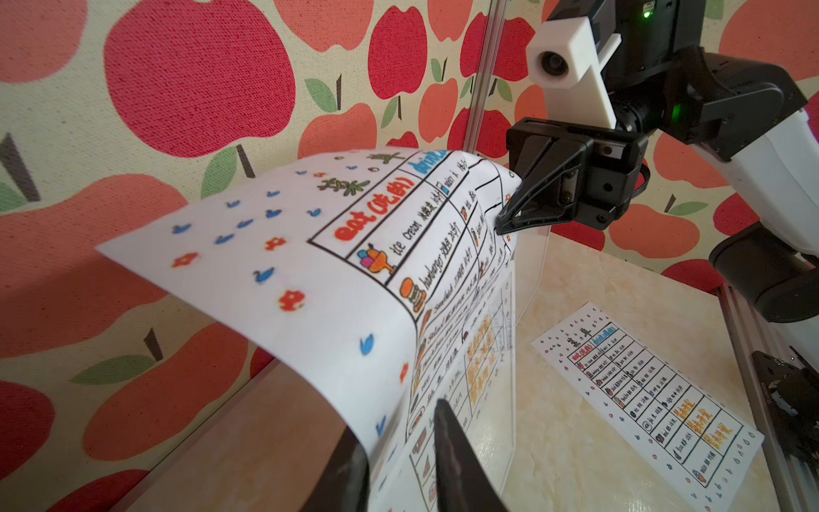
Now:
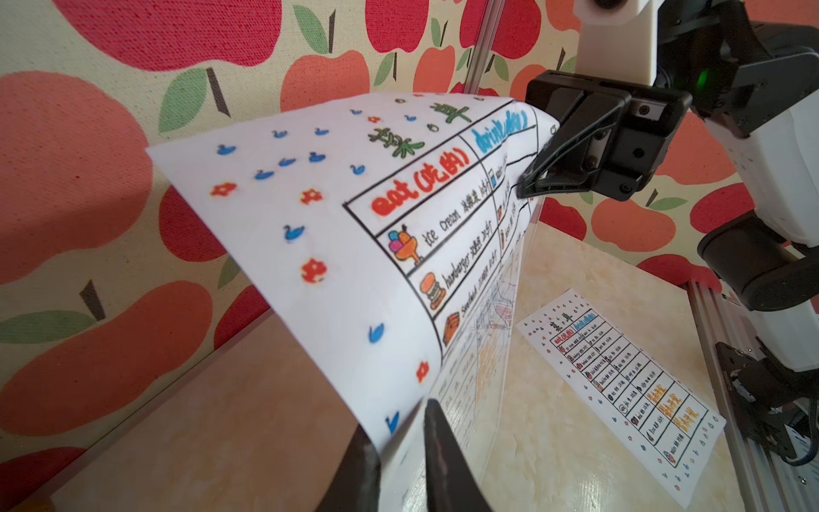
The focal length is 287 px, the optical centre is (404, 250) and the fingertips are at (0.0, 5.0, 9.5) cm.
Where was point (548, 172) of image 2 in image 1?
[523, 210]
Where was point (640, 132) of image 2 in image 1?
[606, 169]
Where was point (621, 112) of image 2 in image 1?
[584, 154]
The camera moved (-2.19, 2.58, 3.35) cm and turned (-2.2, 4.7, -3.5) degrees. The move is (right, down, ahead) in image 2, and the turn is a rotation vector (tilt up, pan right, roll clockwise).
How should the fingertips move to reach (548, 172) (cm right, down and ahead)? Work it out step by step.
Match in image 1: (523, 210)
Lens distortion: small
Corrected for the turn = (523, 210) rotated by (2.2, -4.7, 3.5) degrees = (499, 207)
Parallax in x = 499 − 548 = -49 px
Pixels from centre = 499 − 404 = 95 px
Depth = (focal length × move right − pixels from centre × move ahead) ÷ parallax = (287 × (-2.19) − 95 × 3.35) ÷ (-49) = (-628.53 − 318.25) ÷ (-49) = -946.78 ÷ (-49) = 19.3 cm
Right of the camera ≈ 9.7 cm
Down from the camera ≈ -5.0 cm
From the fingertips = (right, down, depth) − fingertips = (9.7, -5.0, 19.3) − (0.0, 5.0, 9.5) = (9.7, -10.0, 9.8) cm
Between the fingers? no
